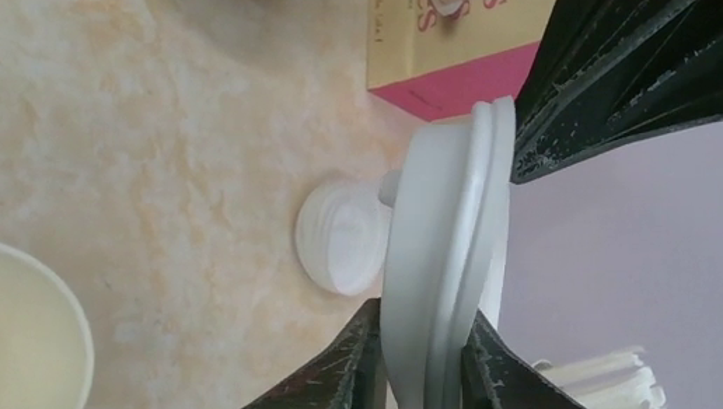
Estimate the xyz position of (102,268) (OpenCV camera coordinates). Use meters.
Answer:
(-0.146, 0.037, 0.364)

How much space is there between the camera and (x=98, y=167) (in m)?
0.370

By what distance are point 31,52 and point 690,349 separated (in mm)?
626

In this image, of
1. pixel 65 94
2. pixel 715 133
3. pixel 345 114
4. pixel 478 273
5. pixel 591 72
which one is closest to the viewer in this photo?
pixel 478 273

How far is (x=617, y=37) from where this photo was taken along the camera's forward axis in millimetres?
153

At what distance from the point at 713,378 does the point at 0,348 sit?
613mm

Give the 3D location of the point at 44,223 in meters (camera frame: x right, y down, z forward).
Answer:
(-0.167, 0.011, 0.343)

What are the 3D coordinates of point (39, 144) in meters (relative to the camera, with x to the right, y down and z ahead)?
(-0.170, -0.031, 0.346)

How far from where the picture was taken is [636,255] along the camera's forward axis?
0.653 meters

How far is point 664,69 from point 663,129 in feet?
0.073

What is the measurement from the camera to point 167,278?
1.293 feet

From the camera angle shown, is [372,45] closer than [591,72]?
No

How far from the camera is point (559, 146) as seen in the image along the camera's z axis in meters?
0.176

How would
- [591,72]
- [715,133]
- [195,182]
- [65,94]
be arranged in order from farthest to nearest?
1. [715,133]
2. [195,182]
3. [65,94]
4. [591,72]

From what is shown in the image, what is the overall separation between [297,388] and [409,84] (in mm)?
484

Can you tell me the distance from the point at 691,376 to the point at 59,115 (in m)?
0.610

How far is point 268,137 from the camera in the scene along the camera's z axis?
0.473m

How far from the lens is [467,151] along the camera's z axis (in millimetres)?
132

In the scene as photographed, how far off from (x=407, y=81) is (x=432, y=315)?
453 mm

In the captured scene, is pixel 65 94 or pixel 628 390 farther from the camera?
pixel 628 390

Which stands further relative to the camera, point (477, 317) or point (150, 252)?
point (150, 252)

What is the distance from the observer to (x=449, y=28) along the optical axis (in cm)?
52.0

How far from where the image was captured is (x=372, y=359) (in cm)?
10.8
